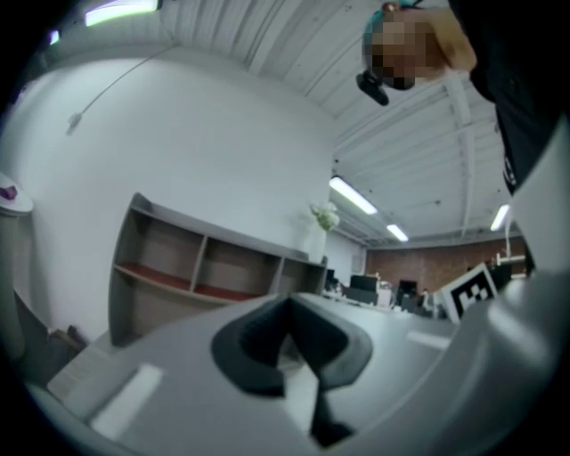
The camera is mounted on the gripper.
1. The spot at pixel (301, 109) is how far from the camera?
Depth: 97.0 cm.
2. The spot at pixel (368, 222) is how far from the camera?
Depth: 369.7 cm.
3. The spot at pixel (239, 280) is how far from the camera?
Depth: 57.0 cm.
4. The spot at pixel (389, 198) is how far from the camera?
Depth: 236.3 cm.
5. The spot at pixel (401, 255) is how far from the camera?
Depth: 418.7 cm.
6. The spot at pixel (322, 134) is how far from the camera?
Depth: 105.1 cm.
